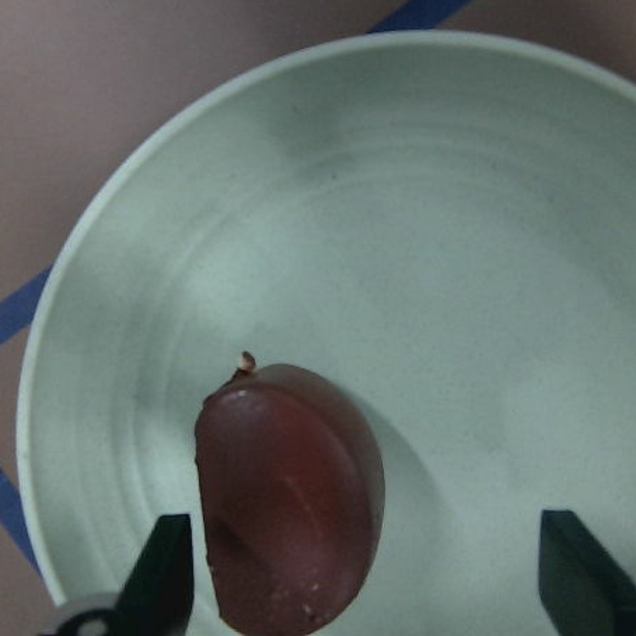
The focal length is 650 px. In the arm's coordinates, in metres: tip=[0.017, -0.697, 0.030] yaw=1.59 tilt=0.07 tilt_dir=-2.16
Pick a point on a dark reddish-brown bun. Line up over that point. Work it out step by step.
Dark reddish-brown bun: at (289, 503)
Spot straight below the gripper: (362, 534)
Gap right in the picture ≈ -0.016 m
Gap up in the picture ≈ 0.013 m
Picture right, in the arm's axes = (cos(yaw), sin(yaw)) = (cos(1.59), sin(1.59)) = (-0.019, 1.000)
Picture up, in the arm's axes = (-sin(yaw), cos(yaw)) = (-1.000, -0.019)
Move = gap right × picture right + gap up × picture up = -0.016 × (-0.019, 1.000) + 0.013 × (-1.000, -0.019) = (-0.013, -0.016) m
Goal = tip + move = (0.017, -0.697) + (-0.013, -0.016) = (0.004, -0.713) m
Distance to move = √((-0.013)² + (-0.016)²) = 0.021 m
Already lined up (within 0.02 m)? 0.021 ≥ 0.02, so no
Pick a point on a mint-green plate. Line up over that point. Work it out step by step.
Mint-green plate: at (489, 244)
Spot straight below the gripper: (362, 534)
Gap right in the picture ≈ 0.035 m
Gap up in the picture ≈ 0.071 m
Picture right, in the arm's axes = (cos(yaw), sin(yaw)) = (cos(1.59), sin(1.59)) = (-0.019, 1.000)
Picture up, in the arm's axes = (-sin(yaw), cos(yaw)) = (-1.000, -0.019)
Move = gap right × picture right + gap up × picture up = 0.035 × (-0.019, 1.000) + 0.071 × (-1.000, -0.019) = (-0.072, 0.034) m
Goal = tip + move = (0.017, -0.697) + (-0.072, 0.034) = (-0.055, -0.663) m
Distance to move = √((-0.072)² + 0.034²) = 0.080 m
Already lined up (within 0.02 m)? 0.080 ≥ 0.02, so no
